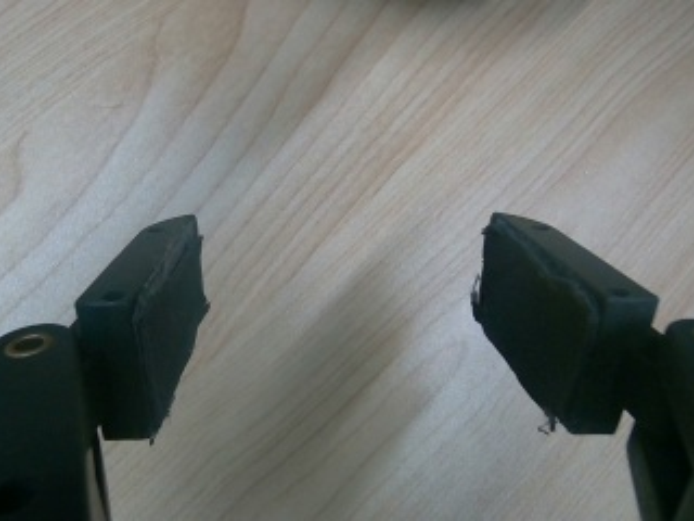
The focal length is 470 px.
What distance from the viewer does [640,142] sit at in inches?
6.15

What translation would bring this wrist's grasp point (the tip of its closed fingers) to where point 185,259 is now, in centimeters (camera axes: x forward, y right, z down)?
(-1.7, -2.8, 0.4)

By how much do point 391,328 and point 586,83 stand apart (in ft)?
0.339

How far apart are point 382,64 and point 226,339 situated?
0.319ft

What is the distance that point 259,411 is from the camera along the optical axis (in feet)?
0.410

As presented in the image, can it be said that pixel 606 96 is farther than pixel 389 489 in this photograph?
Yes

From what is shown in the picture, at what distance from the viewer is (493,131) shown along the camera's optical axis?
15.0cm

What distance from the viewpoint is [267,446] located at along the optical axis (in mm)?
124

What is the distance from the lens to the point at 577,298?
7.7 centimetres

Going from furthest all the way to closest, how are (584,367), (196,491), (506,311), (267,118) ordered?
(267,118) → (196,491) → (506,311) → (584,367)

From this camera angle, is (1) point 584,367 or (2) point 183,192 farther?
(2) point 183,192

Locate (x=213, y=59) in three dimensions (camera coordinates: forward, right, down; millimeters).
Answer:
(142, -41, -62)

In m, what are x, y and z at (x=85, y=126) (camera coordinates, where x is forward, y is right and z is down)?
(0.133, -0.077, -0.039)

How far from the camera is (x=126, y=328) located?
0.228 ft

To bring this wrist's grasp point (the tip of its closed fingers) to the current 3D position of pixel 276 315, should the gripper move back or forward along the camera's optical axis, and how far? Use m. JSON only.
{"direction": "forward", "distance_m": 0.023}

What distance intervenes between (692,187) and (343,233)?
112mm

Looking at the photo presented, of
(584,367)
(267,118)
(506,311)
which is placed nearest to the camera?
(584,367)

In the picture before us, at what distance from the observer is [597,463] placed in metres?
0.135

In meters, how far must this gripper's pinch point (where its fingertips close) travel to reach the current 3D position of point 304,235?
0.030

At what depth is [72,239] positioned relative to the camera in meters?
0.127

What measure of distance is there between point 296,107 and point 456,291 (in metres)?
0.073

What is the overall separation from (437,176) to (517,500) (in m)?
0.093

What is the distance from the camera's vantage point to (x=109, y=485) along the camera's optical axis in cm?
11.6

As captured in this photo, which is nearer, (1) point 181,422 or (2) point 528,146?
(1) point 181,422

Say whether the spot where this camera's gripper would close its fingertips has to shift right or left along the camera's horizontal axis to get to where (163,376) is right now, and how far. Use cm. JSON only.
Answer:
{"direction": "left", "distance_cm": 2.8}

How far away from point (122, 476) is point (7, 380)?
2.78 inches

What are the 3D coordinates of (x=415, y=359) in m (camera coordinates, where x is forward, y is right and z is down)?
(0.133, 0.019, 0.028)
